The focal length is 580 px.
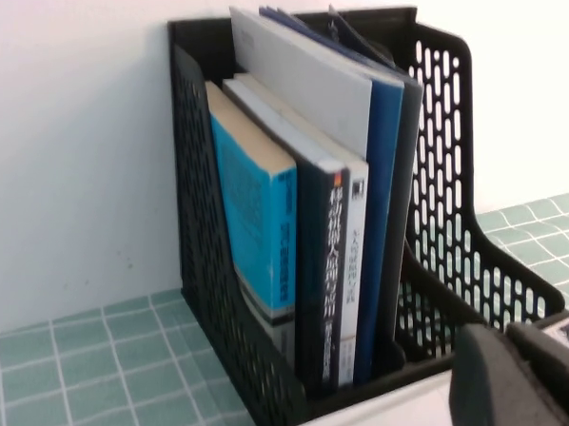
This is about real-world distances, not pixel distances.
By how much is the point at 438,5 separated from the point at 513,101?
0.20 meters

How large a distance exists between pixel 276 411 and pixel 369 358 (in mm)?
81

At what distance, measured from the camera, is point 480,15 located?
2.171 feet

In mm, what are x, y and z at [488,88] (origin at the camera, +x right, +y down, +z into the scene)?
(252, -154, 725)

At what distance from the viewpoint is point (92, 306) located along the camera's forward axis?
60.0cm

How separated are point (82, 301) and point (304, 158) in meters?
0.35

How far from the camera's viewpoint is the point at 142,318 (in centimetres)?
59.5

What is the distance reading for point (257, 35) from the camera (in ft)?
1.53

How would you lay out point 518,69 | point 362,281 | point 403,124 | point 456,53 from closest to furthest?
point 403,124 < point 362,281 < point 456,53 < point 518,69

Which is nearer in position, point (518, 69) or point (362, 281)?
point (362, 281)

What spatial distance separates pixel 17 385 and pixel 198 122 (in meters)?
0.28

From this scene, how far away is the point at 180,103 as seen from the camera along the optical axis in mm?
496

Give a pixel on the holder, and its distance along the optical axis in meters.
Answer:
(196,223), 0.530 meters

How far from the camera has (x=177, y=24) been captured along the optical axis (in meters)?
0.50

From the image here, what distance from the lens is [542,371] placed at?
93 mm

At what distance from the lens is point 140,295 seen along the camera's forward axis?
622mm

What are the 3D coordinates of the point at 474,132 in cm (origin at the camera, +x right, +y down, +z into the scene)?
(24.4, -10.3, 75.2)

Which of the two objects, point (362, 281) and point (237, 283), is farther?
point (237, 283)
